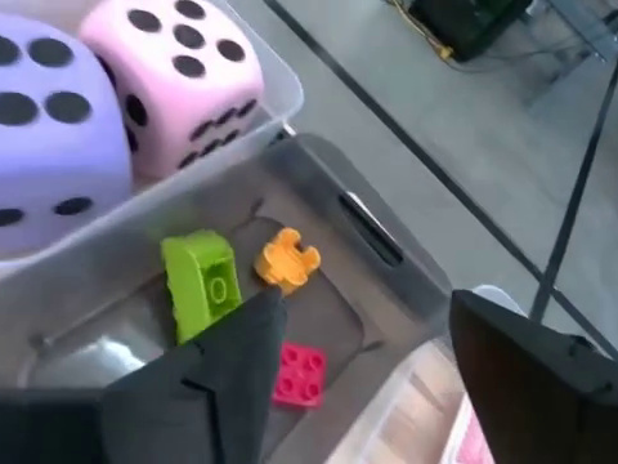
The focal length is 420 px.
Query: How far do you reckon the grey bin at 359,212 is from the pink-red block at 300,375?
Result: 10.4 centimetres
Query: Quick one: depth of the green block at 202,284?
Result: 21.2 centimetres
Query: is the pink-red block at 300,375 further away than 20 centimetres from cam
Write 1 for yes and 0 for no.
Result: 1
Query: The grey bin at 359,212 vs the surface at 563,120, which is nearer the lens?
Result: the grey bin at 359,212
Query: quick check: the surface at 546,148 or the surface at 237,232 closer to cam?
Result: the surface at 237,232
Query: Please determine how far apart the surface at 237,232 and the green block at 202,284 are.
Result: 7.6 centimetres
